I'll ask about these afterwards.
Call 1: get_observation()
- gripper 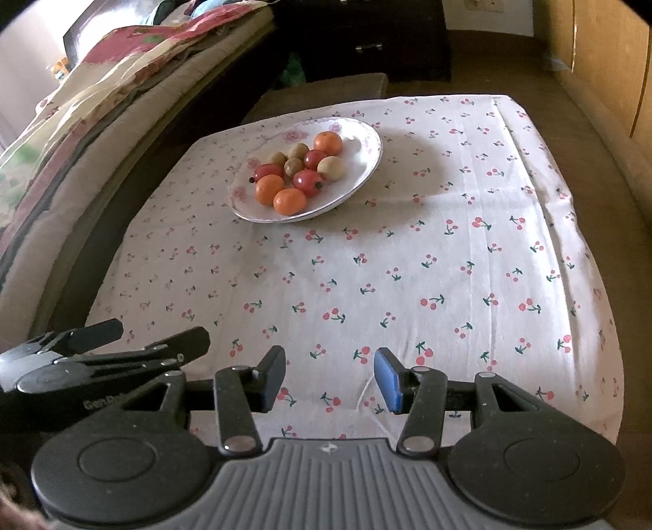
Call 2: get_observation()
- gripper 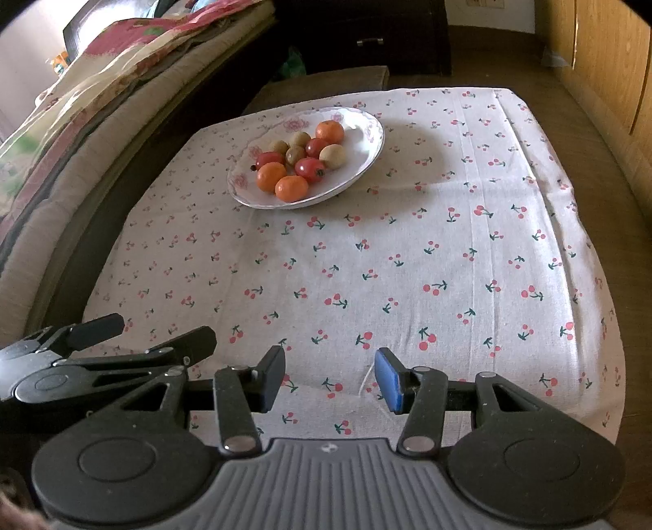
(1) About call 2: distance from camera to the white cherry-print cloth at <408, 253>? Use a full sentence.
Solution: Measured from the camera, the white cherry-print cloth at <408, 253> is 25.2 centimetres away.
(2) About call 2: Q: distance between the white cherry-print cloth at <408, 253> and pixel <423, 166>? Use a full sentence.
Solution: Between the white cherry-print cloth at <408, 253> and pixel <423, 166>, the distance is 11.4 centimetres.
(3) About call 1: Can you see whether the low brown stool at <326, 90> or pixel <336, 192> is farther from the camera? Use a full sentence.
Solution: Between the low brown stool at <326, 90> and pixel <336, 192>, the greater distance from the camera belongs to the low brown stool at <326, 90>.
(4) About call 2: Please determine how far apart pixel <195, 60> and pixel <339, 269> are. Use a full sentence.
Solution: The segment joining pixel <195, 60> and pixel <339, 269> has a length of 61.4 centimetres.
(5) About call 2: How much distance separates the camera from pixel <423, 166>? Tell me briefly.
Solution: Looking through the camera, pixel <423, 166> is about 29.7 centimetres away.
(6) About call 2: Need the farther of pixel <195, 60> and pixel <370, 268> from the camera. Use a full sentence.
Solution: Given pixel <195, 60> and pixel <370, 268>, the farther one from the lens is pixel <195, 60>.
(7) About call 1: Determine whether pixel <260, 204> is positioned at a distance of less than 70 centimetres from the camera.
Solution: yes
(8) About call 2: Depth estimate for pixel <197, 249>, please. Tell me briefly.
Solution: Pixel <197, 249> has a depth from the camera of 33.0 centimetres.
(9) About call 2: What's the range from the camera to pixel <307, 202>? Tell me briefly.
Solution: Along the camera's viewing axis, pixel <307, 202> is 27.2 centimetres out.
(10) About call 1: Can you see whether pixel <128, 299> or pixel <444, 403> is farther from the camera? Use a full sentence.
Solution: Measured from the camera, the farther of pixel <128, 299> and pixel <444, 403> is pixel <128, 299>.
